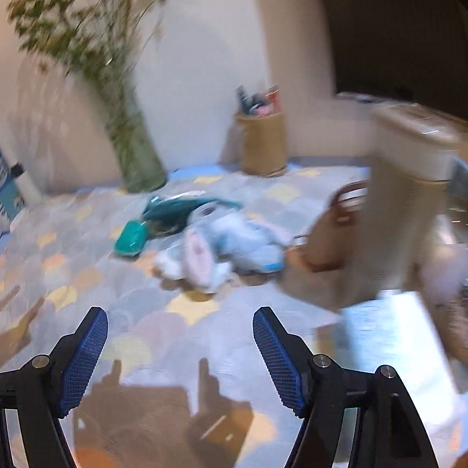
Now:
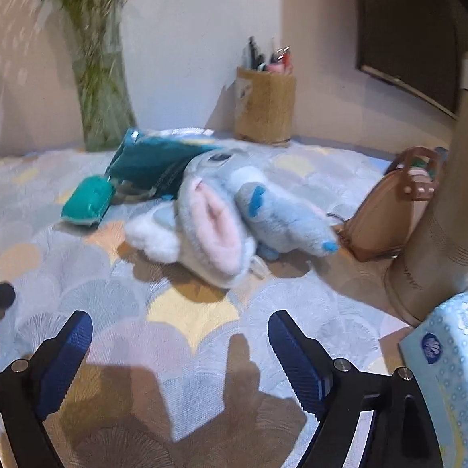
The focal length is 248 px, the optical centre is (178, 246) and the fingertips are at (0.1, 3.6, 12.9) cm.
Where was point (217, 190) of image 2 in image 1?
[203, 235]
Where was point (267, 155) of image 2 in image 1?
[262, 186]
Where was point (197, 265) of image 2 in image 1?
[192, 281]
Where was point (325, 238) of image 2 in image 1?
[271, 261]
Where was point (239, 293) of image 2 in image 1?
[220, 295]
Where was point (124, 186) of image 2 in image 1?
[155, 225]
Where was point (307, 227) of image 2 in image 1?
[260, 255]
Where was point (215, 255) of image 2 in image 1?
[197, 276]
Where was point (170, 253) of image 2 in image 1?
[176, 274]
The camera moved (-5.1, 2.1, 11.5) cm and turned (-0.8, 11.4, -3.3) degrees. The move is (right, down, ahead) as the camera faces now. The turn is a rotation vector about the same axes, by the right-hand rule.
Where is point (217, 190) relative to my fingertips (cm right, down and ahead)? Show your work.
In image 1: (203, 235)
Lens distortion: small
Without the rotation = (203, 235) rotated by (0.8, -11.4, 3.3) degrees = (154, 232)
Parallax in x = 154 - 217 = -63 px
Pixels from centre = 154 - 178 = -24 px
Depth = (focal length * move right - pixels from centre * move ahead) / parallax = (248 * (-5.1) - (-24) * 11.5) / (-63) = (-1264.8 - (-276)) / (-63) = -988.8 / (-63) = 15.7 cm
Right of the camera = (x - centre x) * depth / focal length = (217 - 178) * 15.7 / 248 = 2.5 cm
Down from the camera = (y - centre y) * depth / focal length = (190 - 246) * 15.7 / 248 = -3.5 cm
Offset = (right, down, depth) - fingertips = (2.5, -3.5, 15.7) - (0.1, 3.6, 12.9) = (2.4, -7.1, 2.8) cm
If I closed now, would that point be between the fingertips? no
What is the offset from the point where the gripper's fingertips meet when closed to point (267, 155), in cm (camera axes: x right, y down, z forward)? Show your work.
In image 1: (262, 186)
Lens distortion: large, but it mostly cancels out here
Without the rotation = (262, 186) rotated by (0.8, -11.4, 3.3) degrees = (213, 189)
Parallax in x = 213 - 267 = -54 px
Pixels from centre = 213 - 178 = 35 px
Depth = (focal length * move right - pixels from centre * move ahead) / parallax = (248 * (-5.1) - 35 * 11.5) / (-54) = (-1264.8 - 402.5) / (-54) = -1667.3 / (-54) = 30.9 cm
Right of the camera ≈ 12.3 cm
Down from the camera ≈ -12.5 cm
Offset = (right, down, depth) - fingertips = (12.3, -12.5, 30.9) - (0.1, 3.6, 12.9) = (12.2, -16.1, 18.0) cm
If I closed now, would that point be between the fingertips? no
